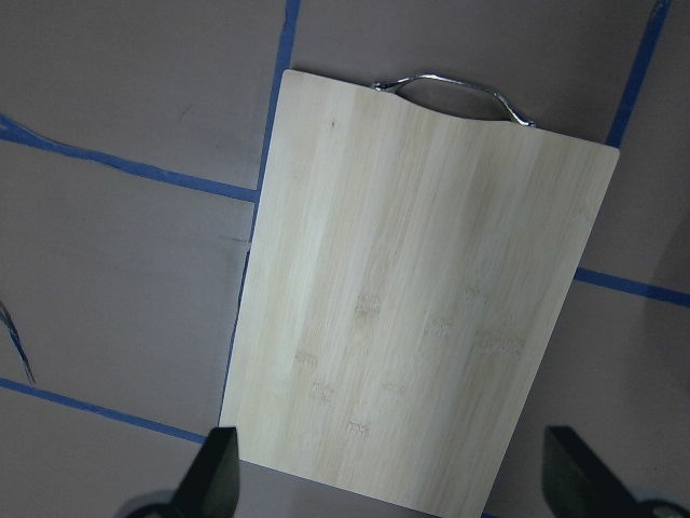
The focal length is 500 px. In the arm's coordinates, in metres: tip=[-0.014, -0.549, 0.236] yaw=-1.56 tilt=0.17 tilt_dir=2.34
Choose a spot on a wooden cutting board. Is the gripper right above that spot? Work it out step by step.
Wooden cutting board: at (421, 292)
Where the gripper would land: (403, 267)
Gap right in the picture ≈ 0.014 m
Gap up in the picture ≈ -0.020 m
Picture right, in the arm's axes = (cos(yaw), sin(yaw)) = (cos(-1.56), sin(-1.56)) = (0.011, -1.000)
Picture up, in the arm's axes = (-sin(yaw), cos(yaw)) = (1.000, 0.011)
Move = gap right × picture right + gap up × picture up = 0.014 × (0.011, -1.000) + (-0.020) × (1.000, 0.011) = (-0.020, -0.014) m
Target = tip + move = (-0.014, -0.549) + (-0.020, -0.014) = (-0.034, -0.563) m
Distance to move = √((-0.020)² + (-0.014)²) = 0.024 m
Lined up (within 0.02 m)? 0.024 ≥ 0.02, so no
